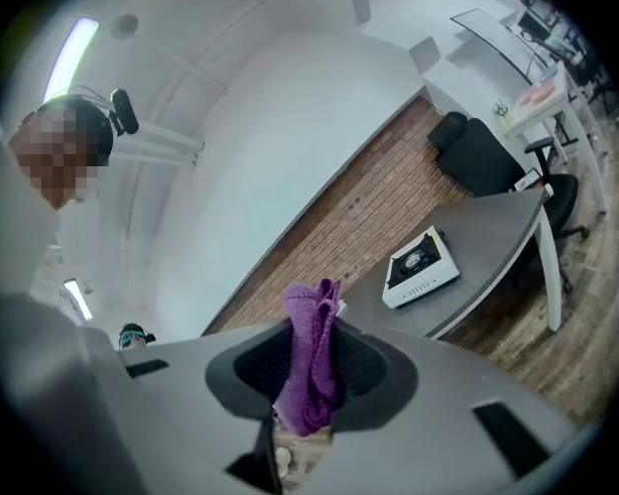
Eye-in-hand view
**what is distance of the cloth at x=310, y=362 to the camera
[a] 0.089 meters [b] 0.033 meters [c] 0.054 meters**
a

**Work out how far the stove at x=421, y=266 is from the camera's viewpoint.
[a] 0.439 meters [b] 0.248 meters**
a

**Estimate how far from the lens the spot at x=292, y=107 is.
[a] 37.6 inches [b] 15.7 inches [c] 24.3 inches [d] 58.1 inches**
a

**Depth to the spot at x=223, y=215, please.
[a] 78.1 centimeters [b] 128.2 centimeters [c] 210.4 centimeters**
b

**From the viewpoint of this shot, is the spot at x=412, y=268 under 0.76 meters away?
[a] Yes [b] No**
a

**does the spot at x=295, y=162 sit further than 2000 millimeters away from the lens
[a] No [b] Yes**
a

